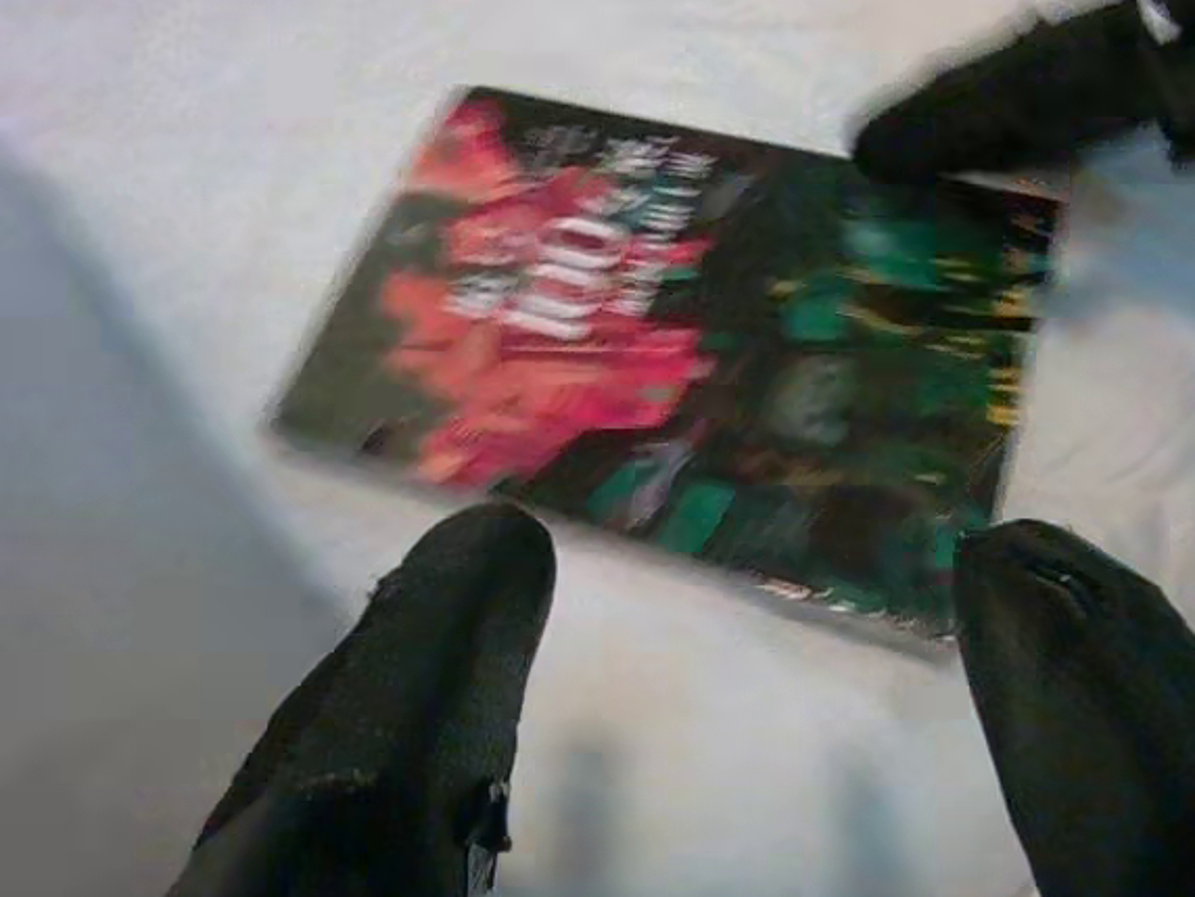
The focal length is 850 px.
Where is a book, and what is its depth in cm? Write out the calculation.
Position in the image: (721, 350)
Edges: (361, 253), (1013, 426)
Size in pixels = √((1013 − 361)² + (426 − 253)²) = 675 px
Actual size ≈ 19.9 cm
Depth = focal length × actual size / size in pixels = 850 × 19.9 / 675 = 25.1 cm
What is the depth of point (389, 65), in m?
0.314
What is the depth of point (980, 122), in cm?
23.0
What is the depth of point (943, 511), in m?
0.212
